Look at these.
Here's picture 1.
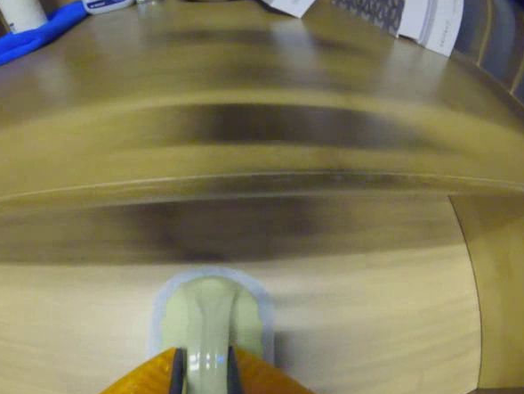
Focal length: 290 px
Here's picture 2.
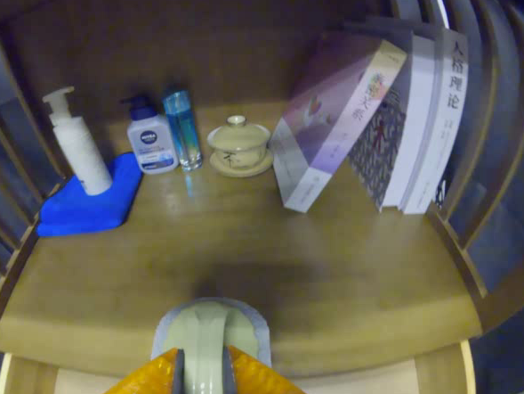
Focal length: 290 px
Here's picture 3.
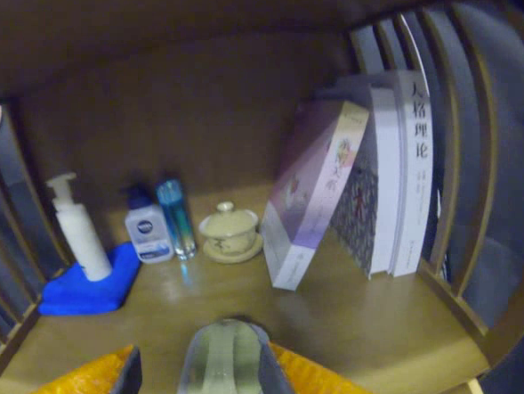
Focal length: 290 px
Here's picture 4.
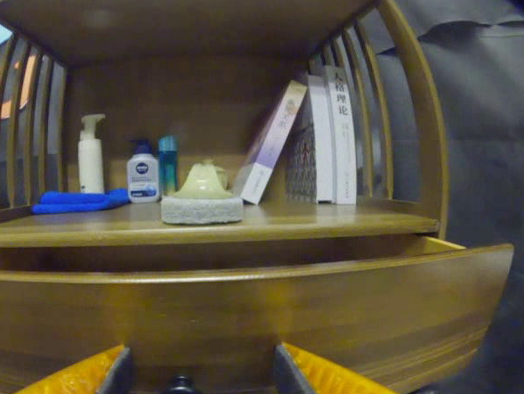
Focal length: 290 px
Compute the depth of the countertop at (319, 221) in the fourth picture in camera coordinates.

10.4 inches

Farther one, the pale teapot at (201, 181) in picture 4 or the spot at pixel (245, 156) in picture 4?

the spot at pixel (245, 156) in picture 4

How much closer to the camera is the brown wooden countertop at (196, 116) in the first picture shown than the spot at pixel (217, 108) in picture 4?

18.1 inches

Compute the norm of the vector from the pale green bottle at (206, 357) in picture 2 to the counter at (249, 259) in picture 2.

6.5 inches

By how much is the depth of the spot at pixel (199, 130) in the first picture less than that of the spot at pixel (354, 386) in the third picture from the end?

6.1 inches

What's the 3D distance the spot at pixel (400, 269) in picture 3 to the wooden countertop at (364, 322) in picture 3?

3.9 inches

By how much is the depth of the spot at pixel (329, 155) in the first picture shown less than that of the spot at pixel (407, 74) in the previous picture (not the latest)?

5.2 inches

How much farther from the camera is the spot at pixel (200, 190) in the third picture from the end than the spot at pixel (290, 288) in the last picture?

9.5 inches

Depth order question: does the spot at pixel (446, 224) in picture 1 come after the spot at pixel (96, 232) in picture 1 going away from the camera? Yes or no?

yes

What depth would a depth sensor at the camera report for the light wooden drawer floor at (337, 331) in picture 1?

6.3 inches

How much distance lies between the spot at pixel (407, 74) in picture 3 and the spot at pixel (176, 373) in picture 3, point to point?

15.5 inches

